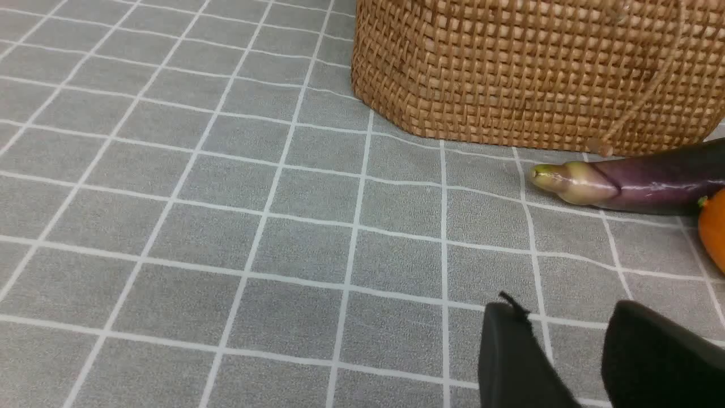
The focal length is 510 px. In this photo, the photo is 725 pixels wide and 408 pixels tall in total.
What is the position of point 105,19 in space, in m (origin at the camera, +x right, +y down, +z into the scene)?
(-0.192, -0.141, 0.380)

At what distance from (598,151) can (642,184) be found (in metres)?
0.053

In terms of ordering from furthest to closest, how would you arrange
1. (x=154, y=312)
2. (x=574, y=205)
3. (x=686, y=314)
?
(x=574, y=205) → (x=686, y=314) → (x=154, y=312)

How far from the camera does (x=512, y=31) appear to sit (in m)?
0.284

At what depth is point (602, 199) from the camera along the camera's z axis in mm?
301

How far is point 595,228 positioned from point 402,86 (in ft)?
0.469

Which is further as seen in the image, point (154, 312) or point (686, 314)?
point (686, 314)

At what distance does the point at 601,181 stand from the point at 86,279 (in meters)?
0.276

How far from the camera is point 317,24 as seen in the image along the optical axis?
0.421 m

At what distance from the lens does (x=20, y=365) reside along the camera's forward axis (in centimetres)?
20.1

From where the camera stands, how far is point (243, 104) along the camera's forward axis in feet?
1.098

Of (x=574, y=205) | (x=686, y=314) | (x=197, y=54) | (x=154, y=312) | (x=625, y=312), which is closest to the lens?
(x=625, y=312)

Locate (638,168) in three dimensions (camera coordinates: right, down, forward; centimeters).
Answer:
(16.3, -2.5, 30.6)

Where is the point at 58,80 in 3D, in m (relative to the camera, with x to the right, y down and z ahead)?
(-0.193, -0.082, 0.324)

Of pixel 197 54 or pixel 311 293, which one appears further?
pixel 197 54

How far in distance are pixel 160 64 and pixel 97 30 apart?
0.062m

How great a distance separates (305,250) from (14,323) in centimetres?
12.7

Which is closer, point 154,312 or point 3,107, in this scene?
point 154,312

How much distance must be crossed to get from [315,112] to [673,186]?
0.223 m

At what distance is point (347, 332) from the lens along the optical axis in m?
0.233

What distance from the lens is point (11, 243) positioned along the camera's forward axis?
0.238 meters

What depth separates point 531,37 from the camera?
0.941 feet

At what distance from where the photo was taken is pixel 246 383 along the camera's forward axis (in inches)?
8.27
